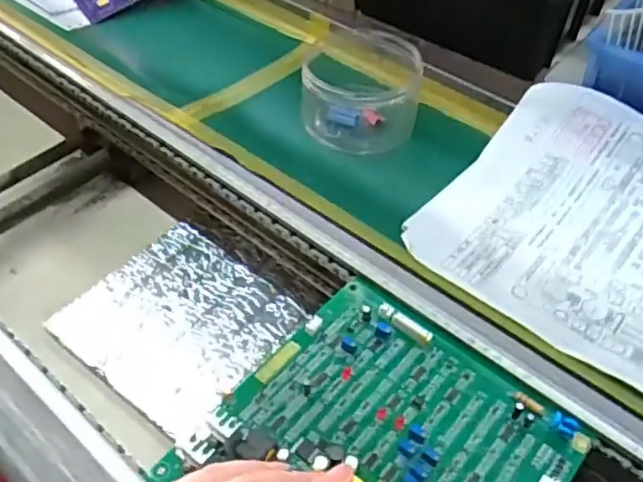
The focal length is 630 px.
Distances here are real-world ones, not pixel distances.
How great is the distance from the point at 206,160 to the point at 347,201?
11.9cm

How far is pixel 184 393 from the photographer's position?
48.7 centimetres

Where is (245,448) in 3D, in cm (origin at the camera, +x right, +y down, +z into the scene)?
(-4.2, 11.3, 34.3)

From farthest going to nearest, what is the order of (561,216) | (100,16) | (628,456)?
(100,16) → (561,216) → (628,456)

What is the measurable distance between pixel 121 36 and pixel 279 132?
22.9 centimetres

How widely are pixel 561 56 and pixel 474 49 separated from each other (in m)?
0.076

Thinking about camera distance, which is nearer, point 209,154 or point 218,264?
point 209,154

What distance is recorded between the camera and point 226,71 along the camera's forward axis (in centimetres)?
65.7

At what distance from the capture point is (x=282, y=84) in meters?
0.568

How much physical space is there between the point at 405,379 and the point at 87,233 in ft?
1.216

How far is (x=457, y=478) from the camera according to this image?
34.9 cm

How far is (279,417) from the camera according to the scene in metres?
0.371

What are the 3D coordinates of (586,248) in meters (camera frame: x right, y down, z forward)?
(0.183, 0.006, 0.434)

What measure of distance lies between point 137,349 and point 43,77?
0.300m

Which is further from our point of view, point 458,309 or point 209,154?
point 209,154

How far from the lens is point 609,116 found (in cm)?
47.9

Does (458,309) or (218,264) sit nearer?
(458,309)

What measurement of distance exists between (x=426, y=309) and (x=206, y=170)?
0.703 ft

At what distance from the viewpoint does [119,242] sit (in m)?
0.608

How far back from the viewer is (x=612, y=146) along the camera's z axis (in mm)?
472

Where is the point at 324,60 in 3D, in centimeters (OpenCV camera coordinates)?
(0.3, -17.3, 60.2)

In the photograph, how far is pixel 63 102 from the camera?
0.623m

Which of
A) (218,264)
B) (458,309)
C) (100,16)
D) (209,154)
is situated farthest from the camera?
(100,16)
